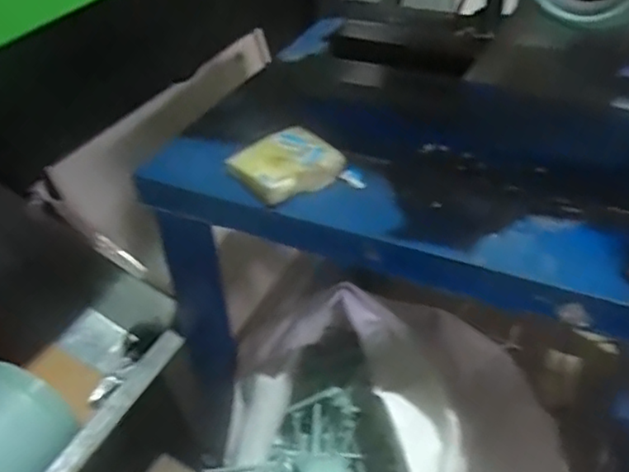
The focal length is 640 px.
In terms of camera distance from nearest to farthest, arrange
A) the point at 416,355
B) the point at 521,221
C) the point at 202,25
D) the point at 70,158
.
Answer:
the point at 521,221
the point at 416,355
the point at 70,158
the point at 202,25

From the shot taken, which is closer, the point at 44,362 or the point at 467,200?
the point at 467,200

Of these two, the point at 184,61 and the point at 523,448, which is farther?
the point at 184,61

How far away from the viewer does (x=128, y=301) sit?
1.091 meters

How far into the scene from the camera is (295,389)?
83.1cm

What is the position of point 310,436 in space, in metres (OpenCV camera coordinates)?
(-0.005, 0.257, 0.815)

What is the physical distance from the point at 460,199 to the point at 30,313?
0.708 meters

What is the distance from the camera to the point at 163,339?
85.9 centimetres

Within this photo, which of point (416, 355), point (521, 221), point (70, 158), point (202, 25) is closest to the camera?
point (521, 221)

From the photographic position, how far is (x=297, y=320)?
0.825 metres

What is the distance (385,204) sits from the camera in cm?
64.3

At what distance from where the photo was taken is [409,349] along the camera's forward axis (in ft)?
2.562

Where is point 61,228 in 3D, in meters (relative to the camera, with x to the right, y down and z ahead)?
(-0.375, -0.010, 0.945)

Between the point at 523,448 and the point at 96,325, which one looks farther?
the point at 96,325

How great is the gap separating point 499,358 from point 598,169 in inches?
14.41

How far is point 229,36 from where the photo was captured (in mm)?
1115

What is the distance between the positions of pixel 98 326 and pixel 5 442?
0.274 metres

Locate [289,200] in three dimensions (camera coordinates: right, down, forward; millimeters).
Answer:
(-25, -36, 634)

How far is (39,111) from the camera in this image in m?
0.717

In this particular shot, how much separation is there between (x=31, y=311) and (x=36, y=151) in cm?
31.9

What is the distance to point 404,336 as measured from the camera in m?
0.781

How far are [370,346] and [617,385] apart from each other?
52.6cm

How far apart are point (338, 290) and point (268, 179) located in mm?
208
